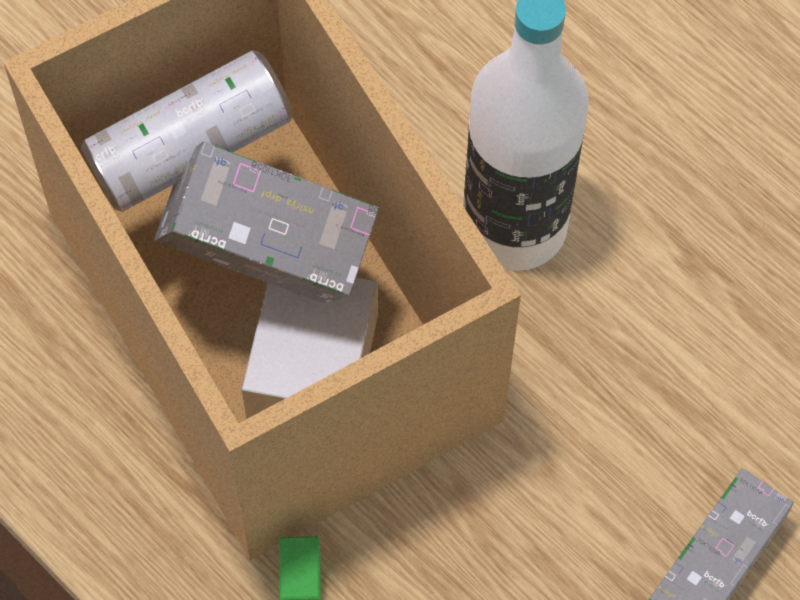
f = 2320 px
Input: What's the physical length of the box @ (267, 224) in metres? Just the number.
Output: 0.13
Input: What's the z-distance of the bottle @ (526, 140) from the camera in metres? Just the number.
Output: 1.47
